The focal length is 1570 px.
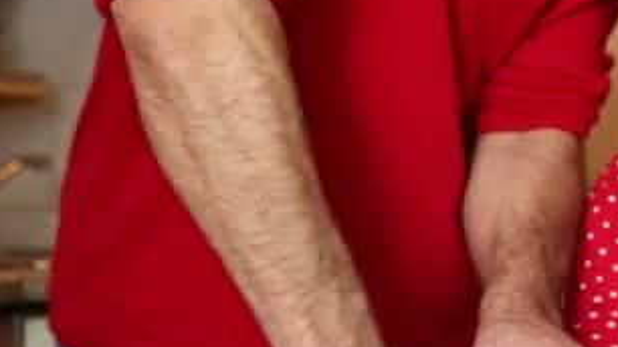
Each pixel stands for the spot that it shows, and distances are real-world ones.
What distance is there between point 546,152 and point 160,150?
1.32 feet

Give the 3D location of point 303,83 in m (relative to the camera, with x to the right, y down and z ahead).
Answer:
(0.00, -0.07, 1.28)

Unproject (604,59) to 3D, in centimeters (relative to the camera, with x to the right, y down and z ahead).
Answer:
(27, -10, 142)

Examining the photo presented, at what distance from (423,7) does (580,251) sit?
264 millimetres

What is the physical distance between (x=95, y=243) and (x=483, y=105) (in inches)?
14.3

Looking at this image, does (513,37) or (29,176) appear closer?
(513,37)

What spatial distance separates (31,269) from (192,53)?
150cm

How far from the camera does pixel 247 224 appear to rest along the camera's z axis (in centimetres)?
103

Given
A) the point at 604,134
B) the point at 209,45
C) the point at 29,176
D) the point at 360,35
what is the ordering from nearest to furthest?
1. the point at 209,45
2. the point at 360,35
3. the point at 604,134
4. the point at 29,176

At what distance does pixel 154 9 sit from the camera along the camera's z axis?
1.05 m

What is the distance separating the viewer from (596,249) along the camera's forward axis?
136 cm

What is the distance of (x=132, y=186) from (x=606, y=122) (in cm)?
113

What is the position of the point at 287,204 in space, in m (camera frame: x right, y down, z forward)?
(-0.01, 0.02, 1.03)

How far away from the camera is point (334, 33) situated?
128 centimetres

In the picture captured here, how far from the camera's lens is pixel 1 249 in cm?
309

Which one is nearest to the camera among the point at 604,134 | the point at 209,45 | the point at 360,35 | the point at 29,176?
the point at 209,45

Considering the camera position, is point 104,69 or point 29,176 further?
point 29,176

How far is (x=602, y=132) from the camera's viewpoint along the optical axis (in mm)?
2314

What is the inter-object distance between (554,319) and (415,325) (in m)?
0.19

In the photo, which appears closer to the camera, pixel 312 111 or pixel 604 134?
pixel 312 111

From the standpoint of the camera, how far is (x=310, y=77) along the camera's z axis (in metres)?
1.28

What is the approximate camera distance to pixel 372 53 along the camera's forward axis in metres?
1.29

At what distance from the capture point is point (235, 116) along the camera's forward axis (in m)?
1.04
